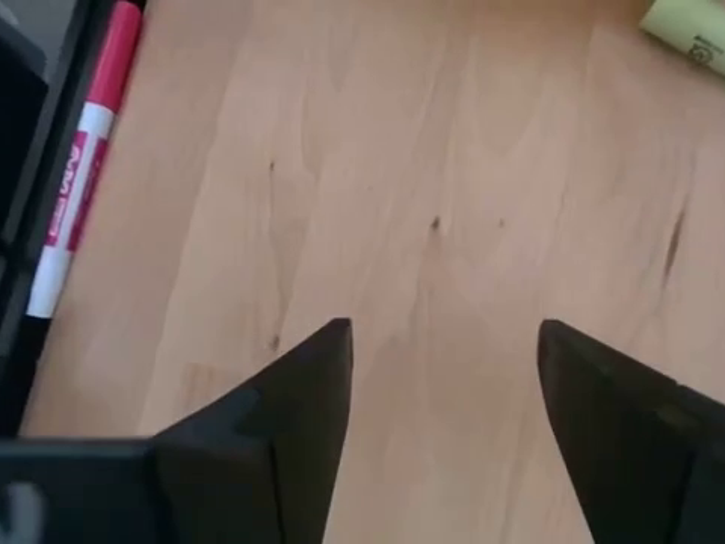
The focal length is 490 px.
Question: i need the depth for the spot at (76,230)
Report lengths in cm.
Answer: Maybe 20.8cm.

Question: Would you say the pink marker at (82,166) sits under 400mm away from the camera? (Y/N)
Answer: Y

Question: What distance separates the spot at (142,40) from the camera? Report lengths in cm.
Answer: I'd say 21.9cm.

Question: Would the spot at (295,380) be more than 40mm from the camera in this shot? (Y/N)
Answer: Y

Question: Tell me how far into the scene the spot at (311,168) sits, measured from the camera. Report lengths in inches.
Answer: The camera is 7.8in from the spot at (311,168).

